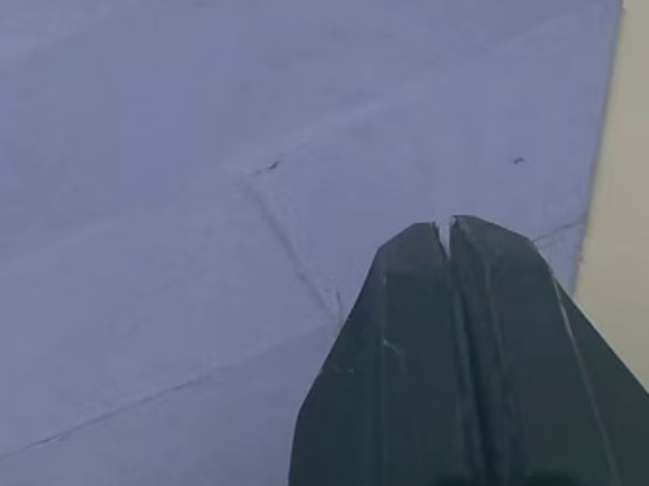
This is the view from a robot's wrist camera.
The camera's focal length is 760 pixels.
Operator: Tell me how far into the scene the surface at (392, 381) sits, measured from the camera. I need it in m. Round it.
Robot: It's about 0.06 m away.
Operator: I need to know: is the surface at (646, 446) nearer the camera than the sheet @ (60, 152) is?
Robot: yes
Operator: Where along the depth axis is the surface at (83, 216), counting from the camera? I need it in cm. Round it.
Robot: Roughly 11 cm.
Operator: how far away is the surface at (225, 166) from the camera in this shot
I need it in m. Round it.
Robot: Close to 0.11 m.
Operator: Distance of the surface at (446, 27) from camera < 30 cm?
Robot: yes
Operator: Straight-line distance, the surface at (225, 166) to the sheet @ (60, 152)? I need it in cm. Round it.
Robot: 3 cm or so.
